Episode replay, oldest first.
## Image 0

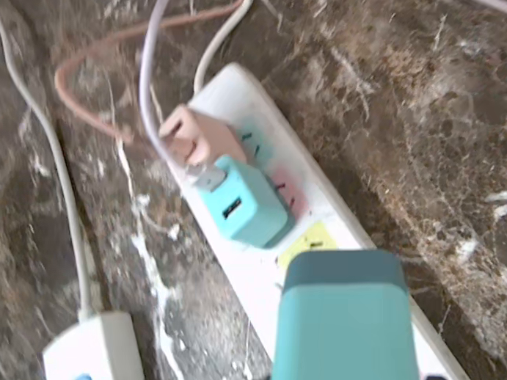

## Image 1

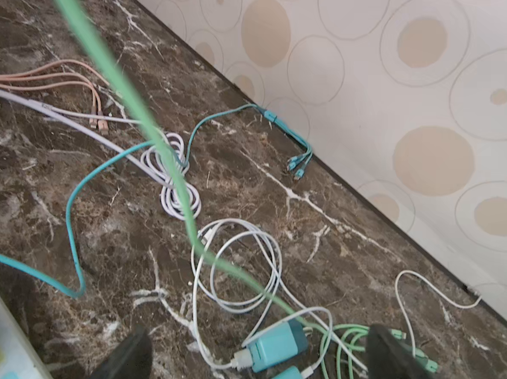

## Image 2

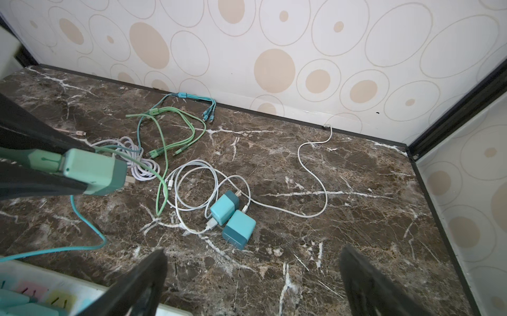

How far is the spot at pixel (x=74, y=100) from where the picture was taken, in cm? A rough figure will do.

Roughly 46 cm from the viewpoint.

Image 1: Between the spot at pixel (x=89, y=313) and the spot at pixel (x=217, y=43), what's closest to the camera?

The spot at pixel (x=89, y=313), by the look of it.

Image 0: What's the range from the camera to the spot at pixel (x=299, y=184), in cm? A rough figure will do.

Close to 30 cm.

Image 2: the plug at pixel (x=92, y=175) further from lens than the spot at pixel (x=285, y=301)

no

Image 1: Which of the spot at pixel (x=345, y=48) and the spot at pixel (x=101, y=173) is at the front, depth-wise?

The spot at pixel (x=101, y=173) is closer to the camera.

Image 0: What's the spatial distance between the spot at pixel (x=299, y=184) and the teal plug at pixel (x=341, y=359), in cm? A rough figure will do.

roughly 21 cm

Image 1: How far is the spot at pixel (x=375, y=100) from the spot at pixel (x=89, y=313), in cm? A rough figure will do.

Roughly 44 cm.

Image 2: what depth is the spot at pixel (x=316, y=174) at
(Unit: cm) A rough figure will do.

Close to 39 cm.

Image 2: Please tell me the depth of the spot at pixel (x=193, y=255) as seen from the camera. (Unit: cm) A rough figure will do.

Looks like 28 cm.

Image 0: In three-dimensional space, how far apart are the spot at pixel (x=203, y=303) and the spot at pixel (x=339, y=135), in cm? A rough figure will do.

It comes to 14 cm.

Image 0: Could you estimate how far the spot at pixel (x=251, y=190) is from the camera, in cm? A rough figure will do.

About 27 cm.

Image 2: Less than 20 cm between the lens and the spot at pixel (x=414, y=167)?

no

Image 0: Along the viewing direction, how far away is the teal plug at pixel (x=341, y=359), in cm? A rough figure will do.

9 cm.

